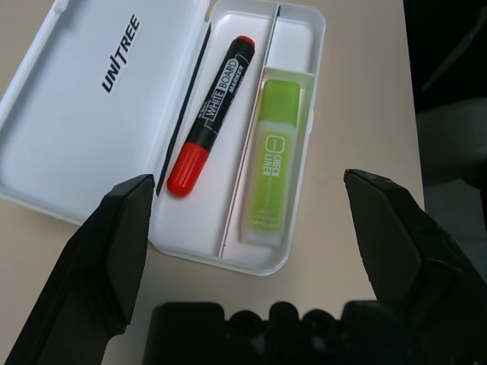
camera to the marker at (211, 118) distance pls
Answer: Close to 21.3 cm.
width of the marker at (211, 118)?
Answer: About 1.6 cm, judging by the image.
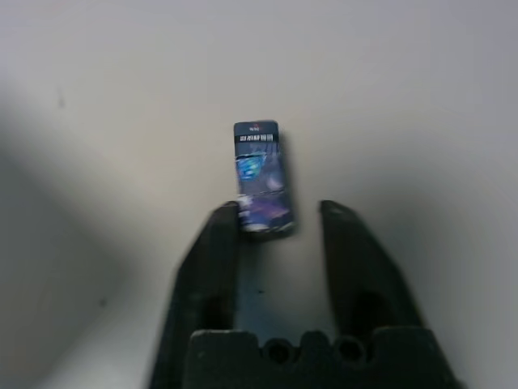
camera to the tiny dark-and-silver cylinder at (261, 174) distance pls
Answer: Close to 10.2 cm.
width of the tiny dark-and-silver cylinder at (261, 174)?
Answer: About 1.6 cm, judging by the image.
